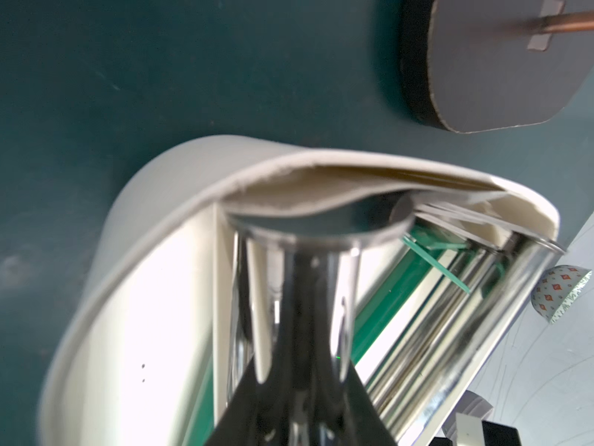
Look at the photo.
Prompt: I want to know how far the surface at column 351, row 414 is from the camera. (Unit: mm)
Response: Close to 64 millimetres.

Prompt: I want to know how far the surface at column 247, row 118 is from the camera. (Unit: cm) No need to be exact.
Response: It's about 11 centimetres away.

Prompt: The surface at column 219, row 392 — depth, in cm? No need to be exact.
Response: Estimated at 12 centimetres.

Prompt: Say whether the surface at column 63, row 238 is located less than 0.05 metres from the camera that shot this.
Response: nope

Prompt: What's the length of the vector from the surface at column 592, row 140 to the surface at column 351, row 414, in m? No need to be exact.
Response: Estimated: 0.50 metres.

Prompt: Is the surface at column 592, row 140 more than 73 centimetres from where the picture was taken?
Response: nope

